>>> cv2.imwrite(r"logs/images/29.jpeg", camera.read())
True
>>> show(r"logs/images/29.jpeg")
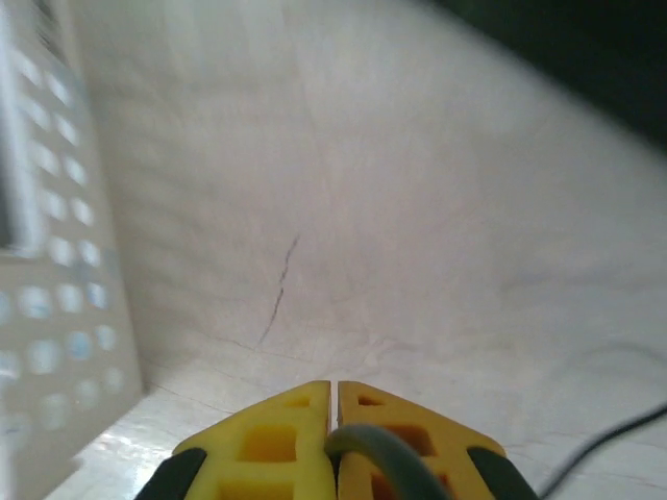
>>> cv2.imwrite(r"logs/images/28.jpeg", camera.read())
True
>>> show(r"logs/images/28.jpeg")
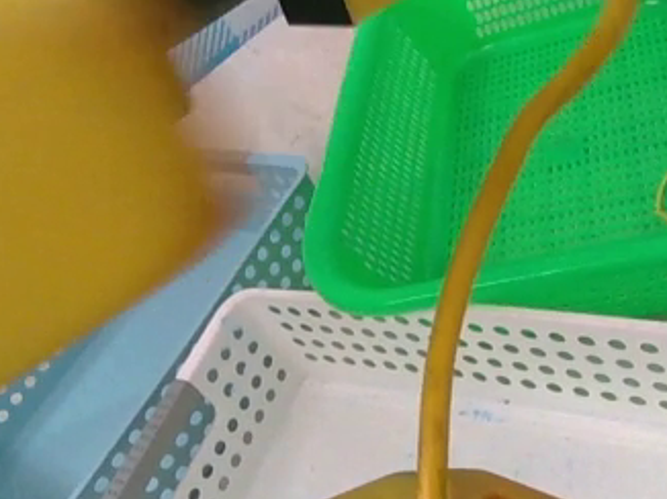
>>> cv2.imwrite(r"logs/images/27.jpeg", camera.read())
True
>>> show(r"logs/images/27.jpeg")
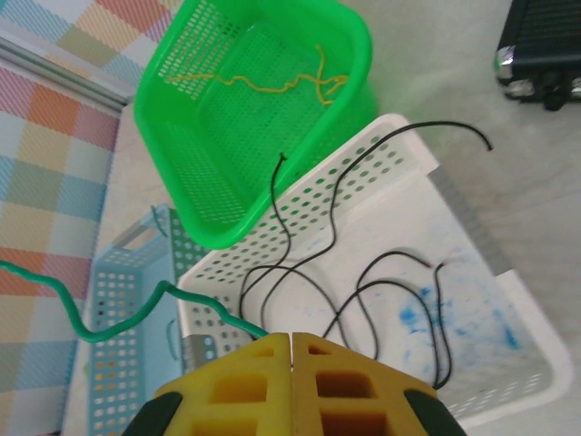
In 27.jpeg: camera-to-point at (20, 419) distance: 26.4 inches
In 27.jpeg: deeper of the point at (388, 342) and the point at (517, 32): the point at (388, 342)
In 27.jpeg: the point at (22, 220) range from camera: 27.7 inches
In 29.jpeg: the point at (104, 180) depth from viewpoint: 6.4 inches
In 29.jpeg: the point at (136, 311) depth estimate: 6.4 inches
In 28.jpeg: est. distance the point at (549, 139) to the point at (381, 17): 6.4 inches
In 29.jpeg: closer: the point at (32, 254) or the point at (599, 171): the point at (32, 254)
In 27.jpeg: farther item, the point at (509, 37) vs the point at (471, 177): the point at (471, 177)
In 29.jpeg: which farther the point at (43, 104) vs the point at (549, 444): the point at (549, 444)
